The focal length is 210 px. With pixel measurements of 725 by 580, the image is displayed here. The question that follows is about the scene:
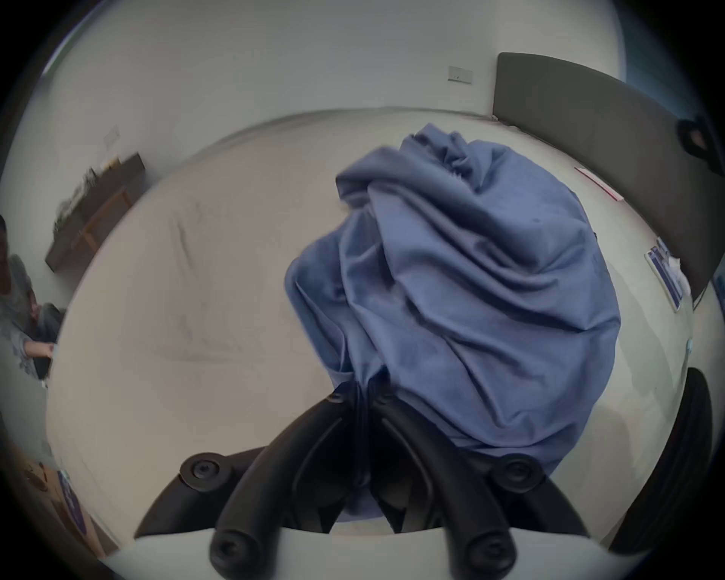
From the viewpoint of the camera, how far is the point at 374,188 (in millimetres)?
169

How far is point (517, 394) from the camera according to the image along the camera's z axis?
10.2 centimetres

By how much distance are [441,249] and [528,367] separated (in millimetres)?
99

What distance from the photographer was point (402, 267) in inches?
5.39

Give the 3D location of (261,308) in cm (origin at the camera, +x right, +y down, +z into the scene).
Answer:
(-8.5, 1.5, 16.6)

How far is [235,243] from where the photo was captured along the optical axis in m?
0.222

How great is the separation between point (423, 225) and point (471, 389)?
11.1 cm

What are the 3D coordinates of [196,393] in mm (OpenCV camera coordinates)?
(-130, 80, 122)

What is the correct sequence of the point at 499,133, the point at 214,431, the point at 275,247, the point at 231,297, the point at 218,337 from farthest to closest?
the point at 499,133 > the point at 275,247 > the point at 231,297 > the point at 218,337 > the point at 214,431

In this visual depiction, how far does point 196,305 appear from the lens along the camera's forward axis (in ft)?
0.566

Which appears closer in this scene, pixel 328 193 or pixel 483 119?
pixel 328 193

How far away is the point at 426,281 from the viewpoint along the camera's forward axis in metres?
0.133

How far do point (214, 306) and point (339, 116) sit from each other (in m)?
0.933

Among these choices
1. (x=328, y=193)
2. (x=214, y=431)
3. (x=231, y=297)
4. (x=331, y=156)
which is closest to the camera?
(x=214, y=431)

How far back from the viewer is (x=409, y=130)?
0.490 metres

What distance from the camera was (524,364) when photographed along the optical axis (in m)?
0.107

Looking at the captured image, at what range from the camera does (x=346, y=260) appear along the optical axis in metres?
0.145

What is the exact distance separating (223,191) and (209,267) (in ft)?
0.775

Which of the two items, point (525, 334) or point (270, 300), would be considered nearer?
point (525, 334)

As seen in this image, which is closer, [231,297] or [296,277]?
[296,277]

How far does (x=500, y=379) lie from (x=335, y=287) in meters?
0.125

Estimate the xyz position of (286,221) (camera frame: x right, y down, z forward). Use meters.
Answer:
(-0.092, -0.083, 0.237)

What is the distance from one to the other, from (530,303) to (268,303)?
20.1cm
